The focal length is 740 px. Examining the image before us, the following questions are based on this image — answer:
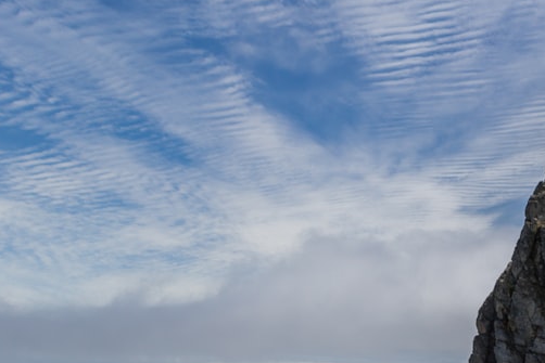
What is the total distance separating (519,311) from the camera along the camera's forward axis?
42.3m

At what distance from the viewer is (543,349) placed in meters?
41.1

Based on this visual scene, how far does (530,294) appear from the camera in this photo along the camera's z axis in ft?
138

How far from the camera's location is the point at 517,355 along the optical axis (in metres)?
41.9
